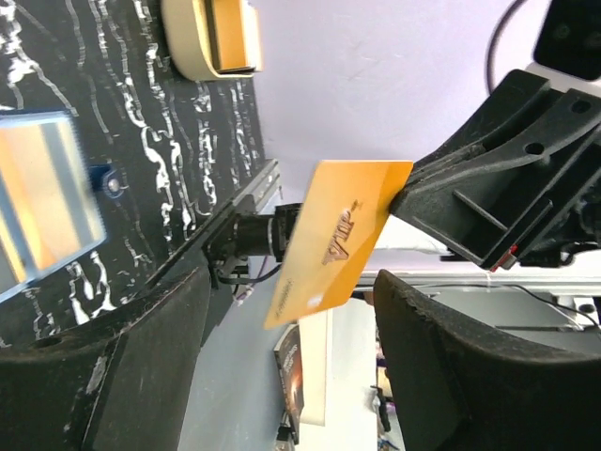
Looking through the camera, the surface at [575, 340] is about 728 mm away.
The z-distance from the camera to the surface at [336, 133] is 751 mm.
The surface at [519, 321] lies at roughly 775 mm from the camera.
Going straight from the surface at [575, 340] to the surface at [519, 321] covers 99 mm.
